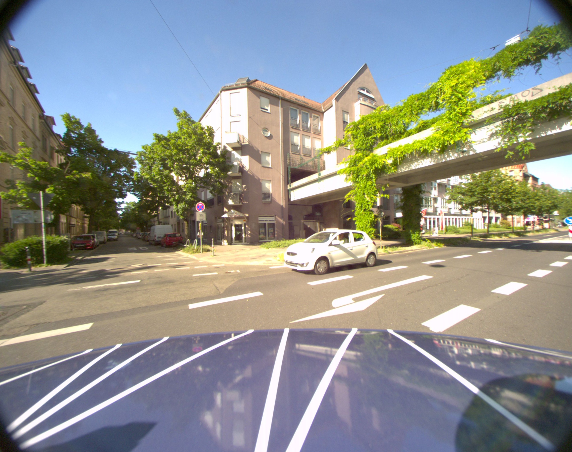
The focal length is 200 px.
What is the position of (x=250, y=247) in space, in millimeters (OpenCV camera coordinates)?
(-3116, 1606, 16997)

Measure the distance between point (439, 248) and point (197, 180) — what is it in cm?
1850

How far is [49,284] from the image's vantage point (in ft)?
21.5

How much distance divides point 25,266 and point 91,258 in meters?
5.05

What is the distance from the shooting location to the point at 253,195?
63.4 ft

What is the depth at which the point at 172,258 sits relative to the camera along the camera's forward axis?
12.5 meters

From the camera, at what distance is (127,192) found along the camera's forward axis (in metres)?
28.3

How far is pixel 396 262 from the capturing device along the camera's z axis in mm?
10155

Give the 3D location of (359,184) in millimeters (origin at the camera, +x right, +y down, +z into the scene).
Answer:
(4515, -2751, 12605)

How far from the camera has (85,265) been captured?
1034 cm

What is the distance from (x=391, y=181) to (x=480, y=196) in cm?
1364

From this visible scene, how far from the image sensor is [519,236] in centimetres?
2686

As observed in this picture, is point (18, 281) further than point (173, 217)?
No

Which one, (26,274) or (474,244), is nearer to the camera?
(26,274)

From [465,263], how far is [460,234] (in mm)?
25682

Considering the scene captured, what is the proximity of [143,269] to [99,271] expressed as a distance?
184 cm

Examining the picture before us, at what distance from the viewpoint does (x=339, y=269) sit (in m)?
6.79

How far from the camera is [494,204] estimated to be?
2242 centimetres

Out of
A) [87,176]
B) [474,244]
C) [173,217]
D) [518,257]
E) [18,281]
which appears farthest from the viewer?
[173,217]

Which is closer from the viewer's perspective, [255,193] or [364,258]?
[364,258]

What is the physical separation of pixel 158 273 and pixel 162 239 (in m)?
15.5

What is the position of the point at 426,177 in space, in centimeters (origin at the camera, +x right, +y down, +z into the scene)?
(931, -339, 1343)

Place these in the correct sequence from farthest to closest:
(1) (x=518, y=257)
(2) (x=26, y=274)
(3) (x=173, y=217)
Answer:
1. (3) (x=173, y=217)
2. (1) (x=518, y=257)
3. (2) (x=26, y=274)
